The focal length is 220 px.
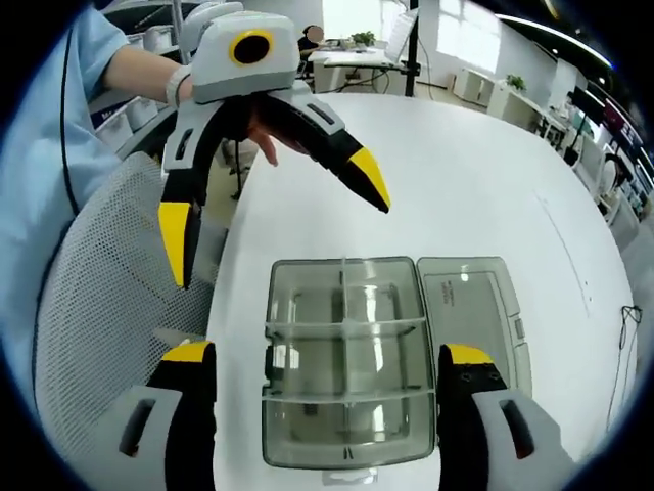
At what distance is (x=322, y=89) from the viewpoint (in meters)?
2.129

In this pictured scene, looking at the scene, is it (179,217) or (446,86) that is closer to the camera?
(179,217)

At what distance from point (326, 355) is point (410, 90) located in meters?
0.966

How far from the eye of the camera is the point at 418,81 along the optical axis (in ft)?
10.411

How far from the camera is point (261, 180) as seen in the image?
1.001 feet

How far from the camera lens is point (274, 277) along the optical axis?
0.164 metres

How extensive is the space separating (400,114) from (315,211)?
39.6 cm

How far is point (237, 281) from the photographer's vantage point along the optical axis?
0.214m

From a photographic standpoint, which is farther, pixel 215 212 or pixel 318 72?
pixel 318 72

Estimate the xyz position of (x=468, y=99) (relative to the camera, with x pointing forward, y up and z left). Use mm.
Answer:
(2846, 3017, -2825)

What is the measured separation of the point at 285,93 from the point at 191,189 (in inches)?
4.07

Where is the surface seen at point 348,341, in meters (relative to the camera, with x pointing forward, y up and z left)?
(0.176, -0.079, -0.018)

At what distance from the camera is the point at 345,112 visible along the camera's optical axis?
445mm

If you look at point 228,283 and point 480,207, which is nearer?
point 228,283

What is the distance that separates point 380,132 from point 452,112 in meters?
0.363

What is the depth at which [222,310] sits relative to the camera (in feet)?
0.643

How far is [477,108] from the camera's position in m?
2.664

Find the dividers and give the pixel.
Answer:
(344, 326)
